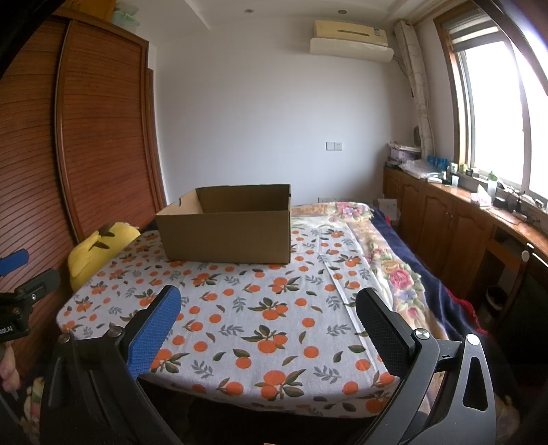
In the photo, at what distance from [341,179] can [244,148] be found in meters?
1.081

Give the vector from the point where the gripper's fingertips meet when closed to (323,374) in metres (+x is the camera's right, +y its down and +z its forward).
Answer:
(0.069, 0.150, 0.083)

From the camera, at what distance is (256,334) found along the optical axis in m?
0.284

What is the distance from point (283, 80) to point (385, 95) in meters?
1.117

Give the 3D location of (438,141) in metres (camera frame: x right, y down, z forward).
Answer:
(1.603, -0.800, 1.381)

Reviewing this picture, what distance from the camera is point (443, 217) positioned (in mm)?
1109

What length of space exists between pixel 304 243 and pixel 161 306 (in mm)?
466

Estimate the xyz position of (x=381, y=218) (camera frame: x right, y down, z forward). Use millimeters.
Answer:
(742, -53, 1250)

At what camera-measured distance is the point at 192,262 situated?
0.477 meters

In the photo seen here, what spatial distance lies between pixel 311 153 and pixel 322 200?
0.530 meters

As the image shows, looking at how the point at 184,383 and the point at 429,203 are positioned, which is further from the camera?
the point at 429,203

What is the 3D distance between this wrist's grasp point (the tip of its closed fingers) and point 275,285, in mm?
272

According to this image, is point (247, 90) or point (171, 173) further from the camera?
point (171, 173)

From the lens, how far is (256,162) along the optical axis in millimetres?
2140

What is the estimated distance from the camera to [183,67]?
1730mm

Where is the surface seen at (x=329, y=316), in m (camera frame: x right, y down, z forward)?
(0.098, 0.145, 0.307)

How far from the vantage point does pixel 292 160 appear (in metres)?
2.105

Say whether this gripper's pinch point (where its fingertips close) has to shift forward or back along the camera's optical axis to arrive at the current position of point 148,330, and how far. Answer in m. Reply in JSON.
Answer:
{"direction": "back", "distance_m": 0.057}

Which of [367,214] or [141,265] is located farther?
[367,214]

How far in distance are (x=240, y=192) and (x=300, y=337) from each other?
462mm

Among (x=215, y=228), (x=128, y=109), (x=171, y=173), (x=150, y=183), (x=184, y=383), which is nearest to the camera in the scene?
(x=184, y=383)

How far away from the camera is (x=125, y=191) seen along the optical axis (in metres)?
0.993

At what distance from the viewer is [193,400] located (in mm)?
208

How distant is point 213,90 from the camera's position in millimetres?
1848

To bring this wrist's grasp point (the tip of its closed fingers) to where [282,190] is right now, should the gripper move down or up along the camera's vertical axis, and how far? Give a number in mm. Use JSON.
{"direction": "up", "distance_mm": 141}

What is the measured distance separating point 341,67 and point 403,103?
0.796 metres

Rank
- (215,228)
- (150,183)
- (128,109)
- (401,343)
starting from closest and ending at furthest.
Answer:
(401,343) → (215,228) → (128,109) → (150,183)
